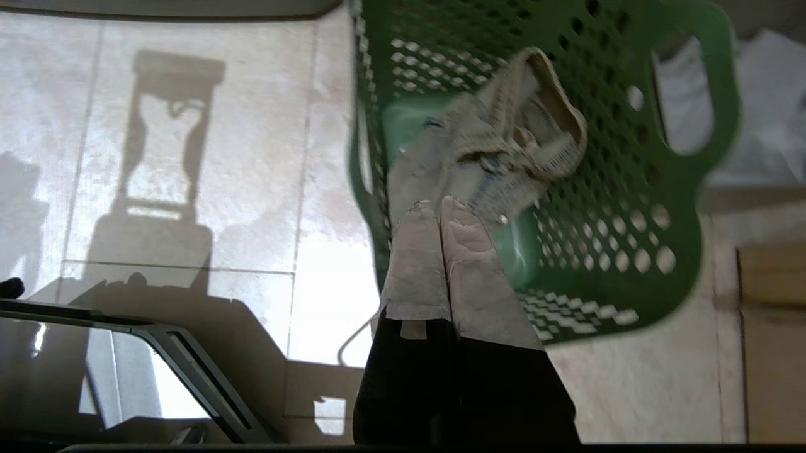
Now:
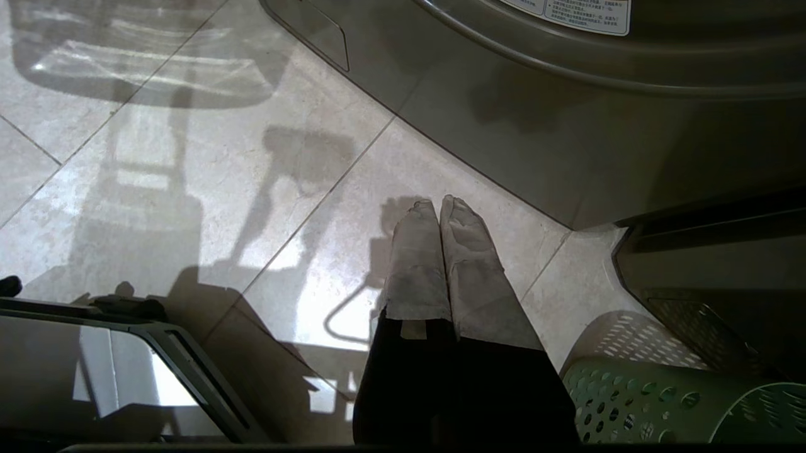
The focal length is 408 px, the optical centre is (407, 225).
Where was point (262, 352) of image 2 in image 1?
[169, 307]
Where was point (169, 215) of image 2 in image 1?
[40, 214]
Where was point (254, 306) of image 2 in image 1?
[149, 269]
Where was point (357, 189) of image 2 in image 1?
[213, 134]
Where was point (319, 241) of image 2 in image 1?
[191, 192]
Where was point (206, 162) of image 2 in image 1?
[61, 154]
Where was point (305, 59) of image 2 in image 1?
[125, 33]
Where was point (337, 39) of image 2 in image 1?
out of view
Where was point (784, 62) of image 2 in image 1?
out of view
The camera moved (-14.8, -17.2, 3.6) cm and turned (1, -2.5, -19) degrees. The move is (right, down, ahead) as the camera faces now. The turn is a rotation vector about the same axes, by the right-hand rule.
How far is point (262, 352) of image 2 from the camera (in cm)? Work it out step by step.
Match in image 1: (169, 307)
Lens distortion: small
With the camera's turn undone = (169, 307) rotated by (-1, 2.5, 19) degrees = (177, 235)
Parallax in y = 235 − 352 = -117 px
Pixels from centre = 235 − 225 = 10 px
Depth = (focal length × move down − pixels from centre × move ahead) / parallax = (408 × (-17.2) − 10 × 3.6) / (-117) = (-7017.6 − 36) / (-117) = -7053.6 / (-117) = 60.3 cm
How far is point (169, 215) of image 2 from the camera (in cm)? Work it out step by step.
Match in image 1: (40, 214)
Lens distortion: too large to triangulate
Depth by eye ≈ 61.1 cm
